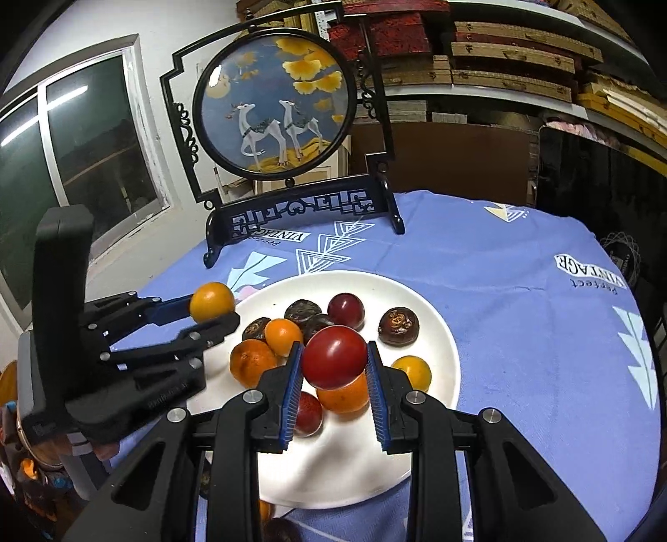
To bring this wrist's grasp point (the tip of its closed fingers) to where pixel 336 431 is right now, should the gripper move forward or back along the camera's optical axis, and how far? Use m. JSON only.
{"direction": "forward", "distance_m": 0.061}

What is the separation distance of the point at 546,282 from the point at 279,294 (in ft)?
1.186

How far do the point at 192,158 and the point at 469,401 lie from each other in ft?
1.920

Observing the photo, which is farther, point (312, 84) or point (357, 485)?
point (312, 84)

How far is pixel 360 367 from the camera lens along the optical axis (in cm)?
11.0

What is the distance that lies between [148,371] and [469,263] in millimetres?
383

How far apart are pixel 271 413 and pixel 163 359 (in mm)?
93

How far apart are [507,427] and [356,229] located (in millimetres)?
453

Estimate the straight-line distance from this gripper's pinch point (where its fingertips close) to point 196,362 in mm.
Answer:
78

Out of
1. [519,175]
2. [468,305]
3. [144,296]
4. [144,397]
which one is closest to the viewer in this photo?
[144,397]

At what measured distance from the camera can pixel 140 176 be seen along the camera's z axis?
1.001 meters

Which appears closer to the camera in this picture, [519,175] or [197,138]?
[197,138]

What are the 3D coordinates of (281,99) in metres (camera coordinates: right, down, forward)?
(-0.096, -0.325, 0.360)

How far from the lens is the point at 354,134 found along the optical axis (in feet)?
3.556

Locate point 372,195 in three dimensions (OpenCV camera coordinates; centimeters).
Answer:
(7.2, -17.3, 48.2)

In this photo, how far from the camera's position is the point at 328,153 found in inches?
16.65

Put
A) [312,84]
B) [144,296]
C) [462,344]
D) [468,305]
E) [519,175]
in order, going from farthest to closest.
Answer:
[519,175] > [144,296] > [312,84] > [468,305] > [462,344]

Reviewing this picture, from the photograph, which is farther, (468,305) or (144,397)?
(468,305)

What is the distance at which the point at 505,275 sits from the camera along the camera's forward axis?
0.301 metres

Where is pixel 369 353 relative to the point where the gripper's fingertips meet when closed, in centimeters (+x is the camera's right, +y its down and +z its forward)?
(1.4, -0.5, -1.8)

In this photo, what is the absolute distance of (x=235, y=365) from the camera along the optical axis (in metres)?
0.217

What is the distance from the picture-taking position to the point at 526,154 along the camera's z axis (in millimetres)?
716

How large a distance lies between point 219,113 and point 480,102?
40.23 inches

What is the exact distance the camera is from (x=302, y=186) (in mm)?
463

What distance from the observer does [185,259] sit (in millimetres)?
521

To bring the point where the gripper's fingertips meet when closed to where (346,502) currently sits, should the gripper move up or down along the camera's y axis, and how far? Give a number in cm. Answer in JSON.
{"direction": "down", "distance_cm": 10.4}

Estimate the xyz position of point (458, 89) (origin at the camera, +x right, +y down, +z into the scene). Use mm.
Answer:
(501, -793, 732)
